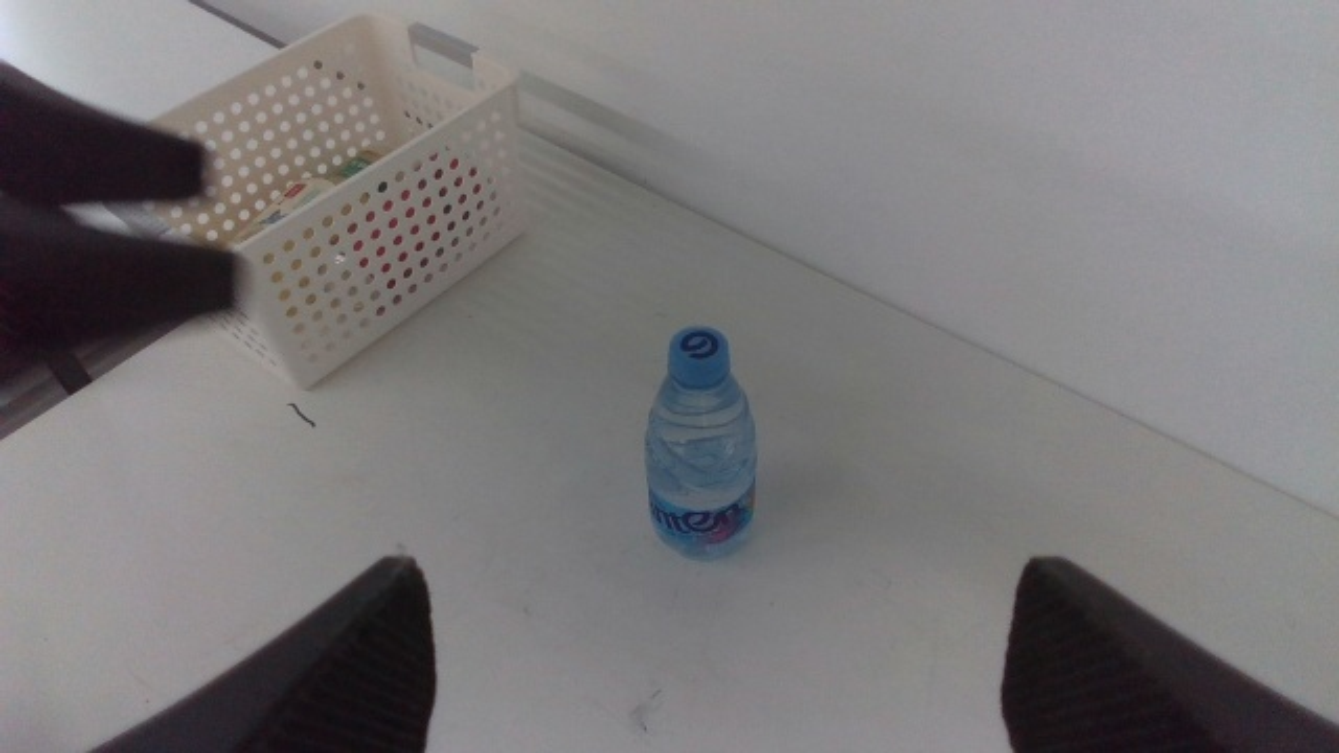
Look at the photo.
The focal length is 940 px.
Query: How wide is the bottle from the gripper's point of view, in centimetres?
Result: 6.1 cm
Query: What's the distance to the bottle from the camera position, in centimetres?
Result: 50.3 cm
